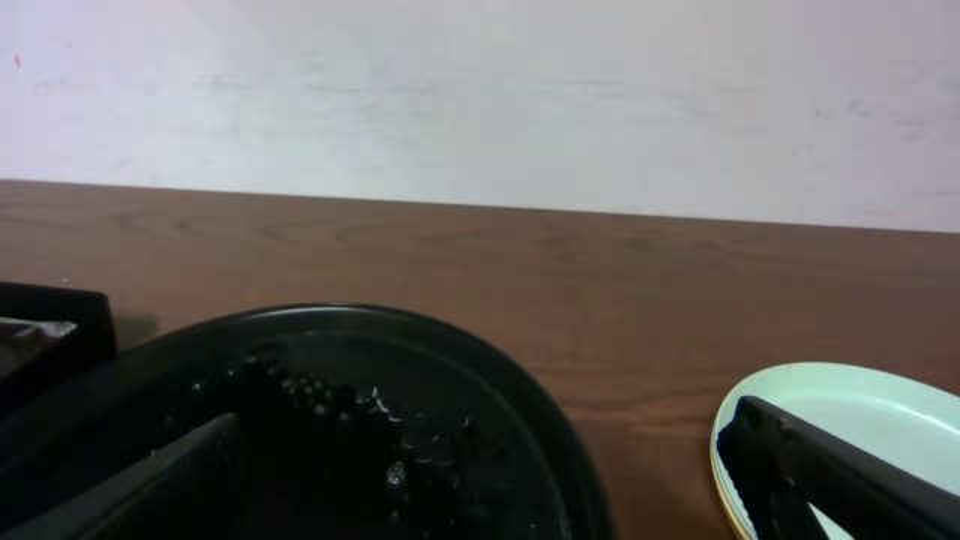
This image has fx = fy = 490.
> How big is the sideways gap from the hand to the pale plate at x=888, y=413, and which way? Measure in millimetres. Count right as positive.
255
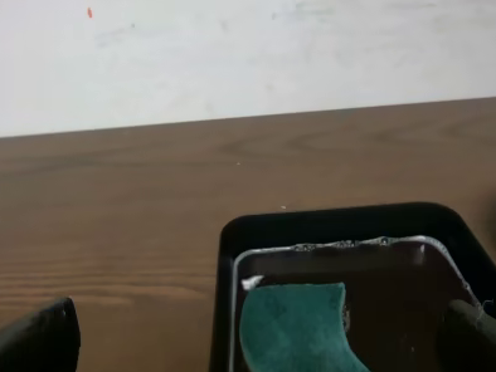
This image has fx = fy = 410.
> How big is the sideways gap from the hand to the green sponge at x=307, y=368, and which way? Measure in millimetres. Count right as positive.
29
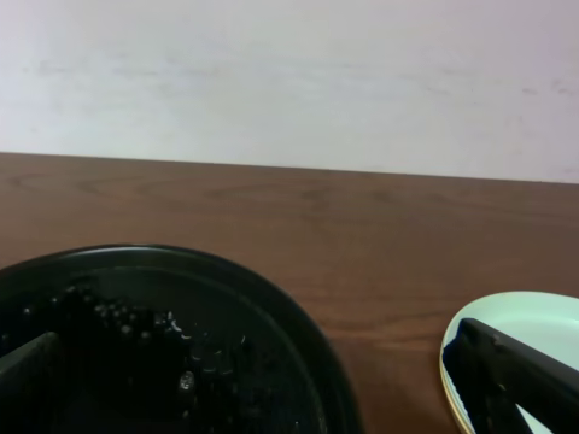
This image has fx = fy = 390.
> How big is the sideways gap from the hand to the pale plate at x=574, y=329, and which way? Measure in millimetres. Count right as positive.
252
